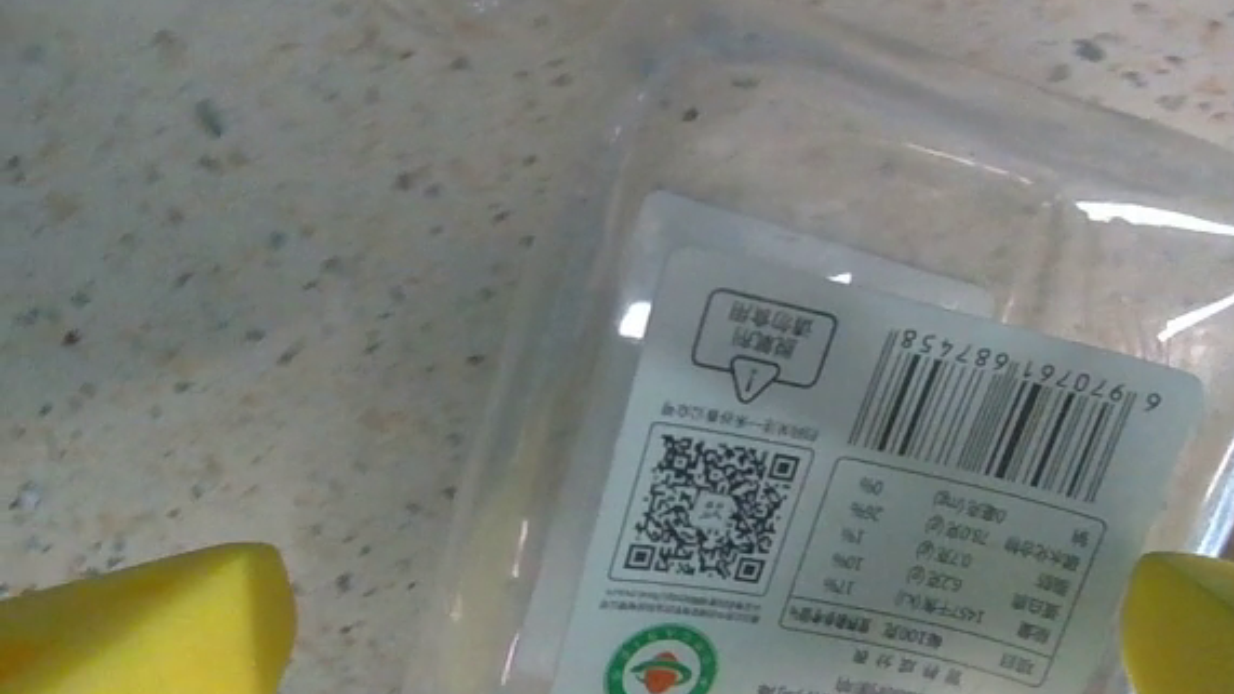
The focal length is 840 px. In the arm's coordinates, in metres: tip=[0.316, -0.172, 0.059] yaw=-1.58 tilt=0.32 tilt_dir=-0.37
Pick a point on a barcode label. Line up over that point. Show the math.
Barcode label: at (995, 416)
Where the gripper would land: (671, 440)
Offset right in the picture ~ 0.031 m
Offset up in the picture ~ 0.020 m
Picture right, in the arm's axes = (cos(yaw), sin(yaw)) = (cos(-1.58), sin(-1.58)) = (-0.009, -1.000)
Picture up, in the arm's axes = (-sin(yaw), cos(yaw)) = (1.000, -0.009)
Move = offset right * picture right + offset up * picture up = 0.031 * (-0.009, -1.000) + 0.020 * (1.000, -0.009) = (0.020, -0.031) m
Target = tip + move = (0.316, -0.172) + (0.020, -0.031) = (0.336, -0.203) m
Length of the move = sqrt(0.020**2 + (-0.031)**2) = 0.037 m
Lined up before moving (within 0.02 m)? 0.037 >= 0.02, so no
